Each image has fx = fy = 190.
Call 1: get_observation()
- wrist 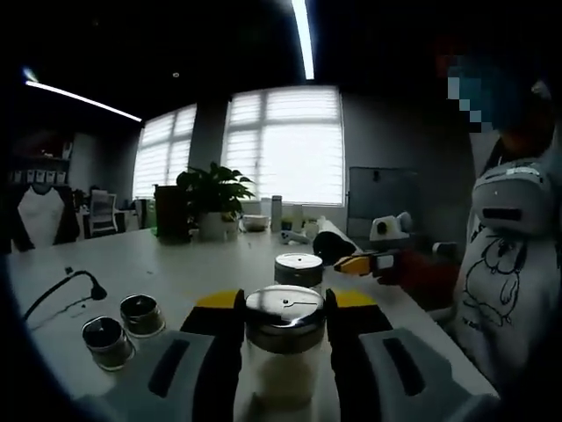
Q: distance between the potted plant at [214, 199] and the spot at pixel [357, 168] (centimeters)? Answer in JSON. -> {"value_cm": 173}
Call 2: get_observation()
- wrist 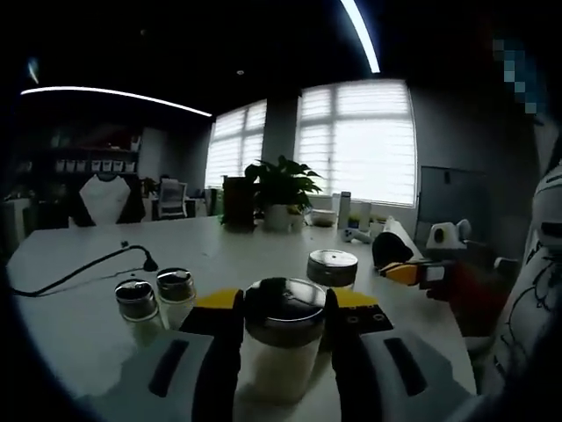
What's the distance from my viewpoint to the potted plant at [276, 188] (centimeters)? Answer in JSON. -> {"value_cm": 88}
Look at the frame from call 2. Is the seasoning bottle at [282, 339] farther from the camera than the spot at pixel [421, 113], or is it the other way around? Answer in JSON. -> {"value": "spot at pixel [421, 113]"}
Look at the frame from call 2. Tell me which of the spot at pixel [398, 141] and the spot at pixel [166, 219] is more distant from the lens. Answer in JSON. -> {"value": "spot at pixel [166, 219]"}
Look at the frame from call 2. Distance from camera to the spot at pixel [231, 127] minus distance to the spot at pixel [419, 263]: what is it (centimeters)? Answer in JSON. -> {"value_cm": 341}
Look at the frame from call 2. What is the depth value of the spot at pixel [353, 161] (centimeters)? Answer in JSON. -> {"value_cm": 229}
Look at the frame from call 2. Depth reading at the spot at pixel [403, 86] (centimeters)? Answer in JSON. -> {"value_cm": 175}
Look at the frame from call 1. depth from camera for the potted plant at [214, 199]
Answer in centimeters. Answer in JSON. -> {"value_cm": 81}
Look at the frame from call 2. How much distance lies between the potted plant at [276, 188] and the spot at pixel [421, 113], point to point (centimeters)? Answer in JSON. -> {"value_cm": 226}
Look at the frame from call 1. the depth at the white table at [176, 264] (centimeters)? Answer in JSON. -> {"value_cm": 46}
